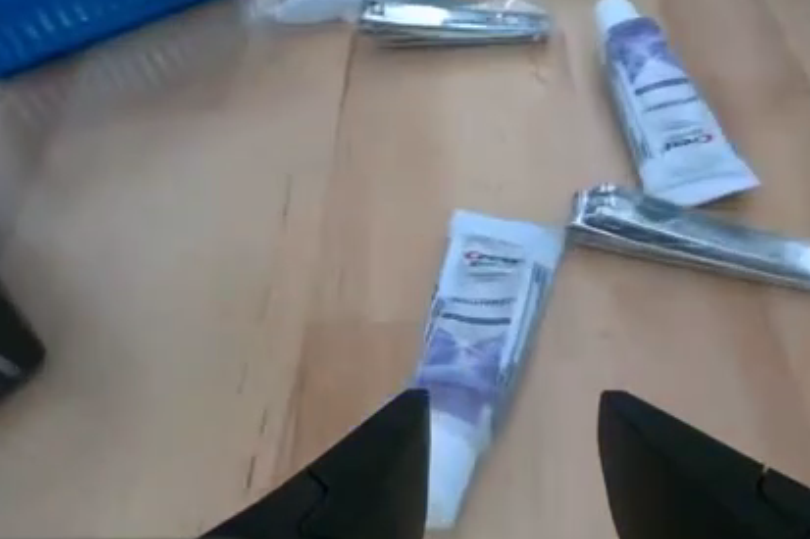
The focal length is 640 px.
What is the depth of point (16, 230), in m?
0.220
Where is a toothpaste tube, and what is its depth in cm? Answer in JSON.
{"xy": [505, 251], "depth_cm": 19.6}
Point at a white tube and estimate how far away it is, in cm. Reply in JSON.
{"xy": [693, 169], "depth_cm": 21.0}
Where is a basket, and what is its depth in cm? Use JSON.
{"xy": [12, 10], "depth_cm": 25.1}
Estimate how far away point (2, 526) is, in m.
0.162
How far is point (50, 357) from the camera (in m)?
0.189
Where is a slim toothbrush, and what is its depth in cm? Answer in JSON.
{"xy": [318, 4], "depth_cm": 27.9}
